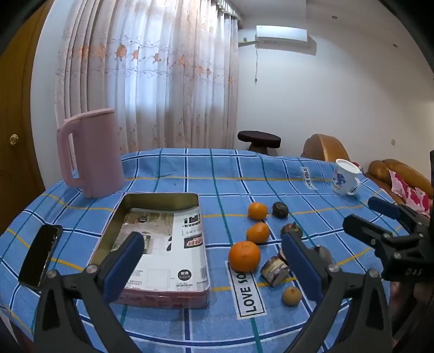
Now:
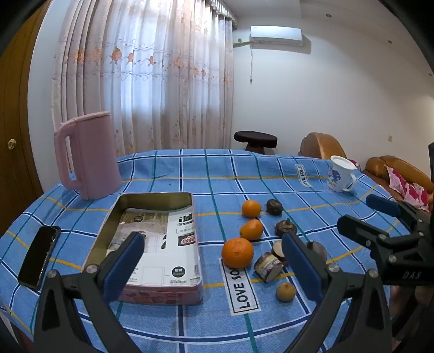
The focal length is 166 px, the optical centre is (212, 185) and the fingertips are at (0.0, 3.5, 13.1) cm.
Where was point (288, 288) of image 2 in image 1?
[294, 292]
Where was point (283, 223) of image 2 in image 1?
[289, 226]
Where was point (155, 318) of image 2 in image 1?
[160, 322]
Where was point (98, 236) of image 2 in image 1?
[102, 237]
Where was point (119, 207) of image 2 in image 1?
[123, 207]
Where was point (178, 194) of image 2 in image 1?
[184, 194]
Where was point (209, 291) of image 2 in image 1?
[215, 295]
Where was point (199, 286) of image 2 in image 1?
[207, 291]
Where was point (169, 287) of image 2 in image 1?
[175, 291]
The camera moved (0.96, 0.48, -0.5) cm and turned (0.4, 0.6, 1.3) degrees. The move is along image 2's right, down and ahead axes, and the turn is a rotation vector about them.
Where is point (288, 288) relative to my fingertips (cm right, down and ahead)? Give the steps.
In image 1: (294, 292)
Lens distortion: too large to triangulate
Depth: about 16.3 cm
Right of the camera: about 9.5 cm
Down from the camera: about 12.8 cm
Offset = (right, down, depth) - fingertips = (9.5, 12.8, 16.3) - (0.0, 3.5, 13.1) = (9.5, 9.3, 3.2) cm
If I closed now, would that point be between the fingertips? no
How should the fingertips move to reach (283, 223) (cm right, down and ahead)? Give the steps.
In image 1: (289, 226)
Lens distortion: too large to triangulate
Depth: about 27.9 cm
Right of the camera: about 13.1 cm
Down from the camera: about 6.9 cm
Offset = (right, down, depth) - fingertips = (13.1, 6.9, 27.9) - (0.0, 3.5, 13.1) = (13.1, 3.4, 14.8) cm
If I closed now, would that point be between the fingertips? no
